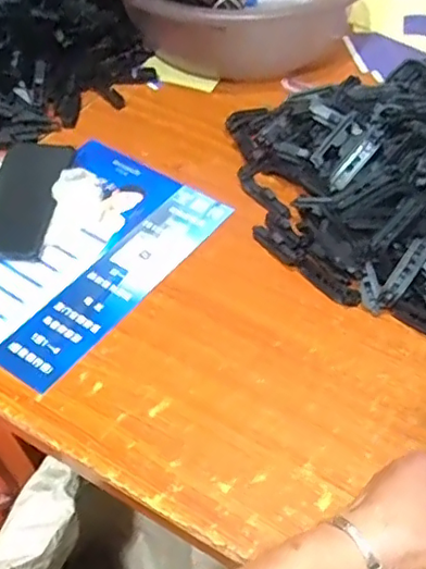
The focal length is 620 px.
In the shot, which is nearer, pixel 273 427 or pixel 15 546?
pixel 273 427

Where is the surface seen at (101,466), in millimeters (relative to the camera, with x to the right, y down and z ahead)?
(-88, 144, 490)

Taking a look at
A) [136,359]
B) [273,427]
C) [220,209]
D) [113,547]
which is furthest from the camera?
[113,547]

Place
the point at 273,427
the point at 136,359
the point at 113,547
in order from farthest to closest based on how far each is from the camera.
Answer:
the point at 113,547, the point at 136,359, the point at 273,427

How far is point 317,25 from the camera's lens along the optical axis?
86.5 centimetres

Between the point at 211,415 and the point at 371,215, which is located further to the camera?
the point at 371,215

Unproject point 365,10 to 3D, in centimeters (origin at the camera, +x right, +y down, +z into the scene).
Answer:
(22.6, -40.0, 94.2)

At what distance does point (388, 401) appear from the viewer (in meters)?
0.519

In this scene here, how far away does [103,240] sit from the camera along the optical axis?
660mm

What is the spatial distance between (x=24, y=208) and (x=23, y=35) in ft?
0.869

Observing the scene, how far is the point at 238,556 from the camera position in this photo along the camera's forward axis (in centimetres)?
43.8

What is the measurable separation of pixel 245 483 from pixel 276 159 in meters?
0.373

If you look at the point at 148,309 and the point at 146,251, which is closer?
the point at 148,309

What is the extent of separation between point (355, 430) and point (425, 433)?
5.8 centimetres

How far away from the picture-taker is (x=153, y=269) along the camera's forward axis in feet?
2.076

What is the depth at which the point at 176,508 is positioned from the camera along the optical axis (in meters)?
0.464

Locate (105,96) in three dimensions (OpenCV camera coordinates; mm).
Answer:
(-133, -234, 819)

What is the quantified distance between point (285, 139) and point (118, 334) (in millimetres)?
296

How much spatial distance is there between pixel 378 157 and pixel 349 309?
6.65 inches

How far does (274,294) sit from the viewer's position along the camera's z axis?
601 millimetres

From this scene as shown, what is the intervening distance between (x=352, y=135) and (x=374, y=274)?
17.1 centimetres

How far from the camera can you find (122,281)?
0.622 meters

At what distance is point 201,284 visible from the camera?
614mm
